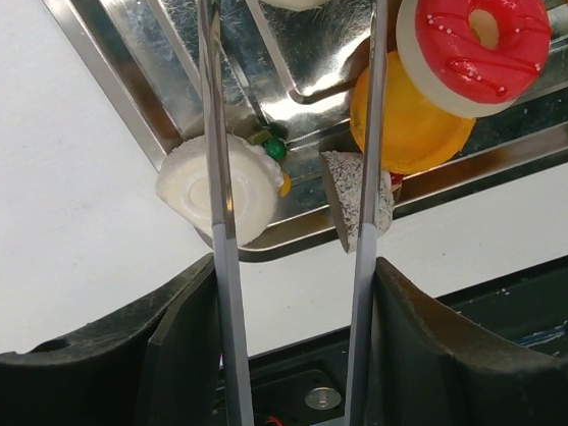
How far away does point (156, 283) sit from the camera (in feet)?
1.04

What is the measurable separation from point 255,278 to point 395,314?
0.23 metres

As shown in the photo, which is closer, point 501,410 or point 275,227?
point 501,410

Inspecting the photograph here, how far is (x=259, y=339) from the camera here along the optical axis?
0.35 meters

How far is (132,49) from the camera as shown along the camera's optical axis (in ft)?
0.75

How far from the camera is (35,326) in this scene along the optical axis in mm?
347

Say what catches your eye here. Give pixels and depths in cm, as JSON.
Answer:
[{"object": "red donut", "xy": [477, 35], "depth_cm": 18.8}]

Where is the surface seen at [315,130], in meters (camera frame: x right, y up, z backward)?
(0.018, 0.046, -0.248)

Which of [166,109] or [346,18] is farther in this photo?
[166,109]

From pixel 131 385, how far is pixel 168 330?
0.02 metres

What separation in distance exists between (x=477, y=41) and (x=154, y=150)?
171mm

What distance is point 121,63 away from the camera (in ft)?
0.75

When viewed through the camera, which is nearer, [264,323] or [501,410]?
[501,410]

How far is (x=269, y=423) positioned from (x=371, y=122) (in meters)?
0.33

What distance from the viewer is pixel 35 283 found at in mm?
323

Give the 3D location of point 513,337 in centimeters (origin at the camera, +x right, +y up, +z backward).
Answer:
(18.0, -9.8, -33.4)

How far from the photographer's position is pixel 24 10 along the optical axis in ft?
0.73

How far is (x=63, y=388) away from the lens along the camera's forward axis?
51mm
